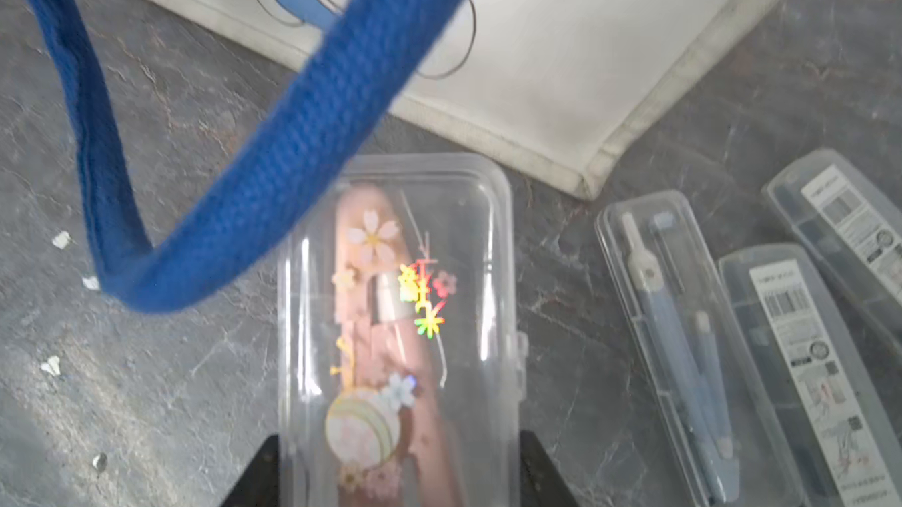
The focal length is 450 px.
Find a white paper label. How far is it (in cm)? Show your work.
Position in the image: (848, 446)
Edge pixels: (805, 411), (853, 390)
Apparent span = √((853 - 805)² + (411 - 390)²) = 52 px
Physical span ≈ 2.4 cm
Depth = focal length · physical span / apparent span = 450 · 2.4 / 52 = 20.8 cm
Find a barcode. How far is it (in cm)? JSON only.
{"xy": [790, 301], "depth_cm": 21.8}
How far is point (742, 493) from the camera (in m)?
0.206
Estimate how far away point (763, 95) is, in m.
0.267
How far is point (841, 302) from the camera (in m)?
0.233
